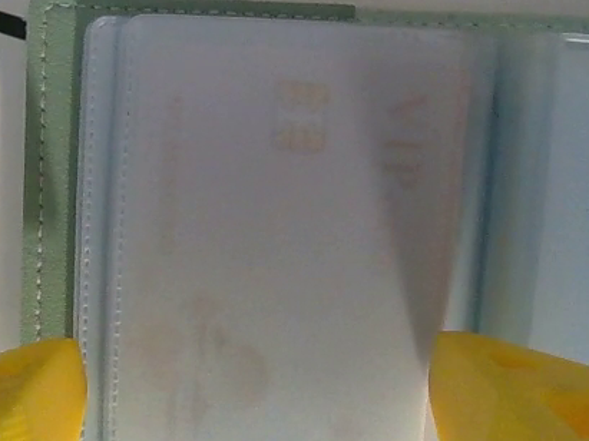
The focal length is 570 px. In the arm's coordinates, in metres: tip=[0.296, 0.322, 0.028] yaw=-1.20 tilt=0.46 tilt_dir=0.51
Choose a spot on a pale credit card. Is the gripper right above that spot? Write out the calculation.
Pale credit card: at (271, 236)
Spot straight below the gripper: (254, 366)
Error right in the image ≈ 0.004 m
Error up in the image ≈ 0.021 m
Image right, in the arm's axes = (cos(yaw), sin(yaw)) = (cos(-1.20), sin(-1.20)) = (0.362, -0.932)
Image up, in the arm's axes = (-sin(yaw), cos(yaw)) = (0.932, 0.362)
Move = error right × image right + error up × image up = 0.004 × (0.362, -0.932) + 0.021 × (0.932, 0.362) = (0.021, 0.004) m
Target = tip + move = (0.296, 0.322) + (0.021, 0.004) = (0.317, 0.326) m
Distance to move = √(0.021² + 0.004²) = 0.021 m
Lined up (within 0.02 m)? 0.021 ≥ 0.02, so no
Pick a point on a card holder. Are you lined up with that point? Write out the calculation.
Card holder: at (49, 166)
Spot straight below the gripper: (254, 366)
Error right in the image ≈ -0.038 m
Error up in the image ≈ 0.033 m
Image right, in the arm's axes = (cos(yaw), sin(yaw)) = (cos(-1.20), sin(-1.20)) = (0.362, -0.932)
Image up, in the arm's axes = (-sin(yaw), cos(yaw)) = (0.932, 0.362)
Move = error right × image right + error up × image up = -0.038 × (0.362, -0.932) + 0.033 × (0.932, 0.362) = (0.017, 0.047) m
Target = tip + move = (0.296, 0.322) + (0.017, 0.047) = (0.313, 0.369) m
Distance to move = √(0.017² + 0.047²) = 0.050 m
Lined up (within 0.02 m)? 0.050 ≥ 0.02, so no
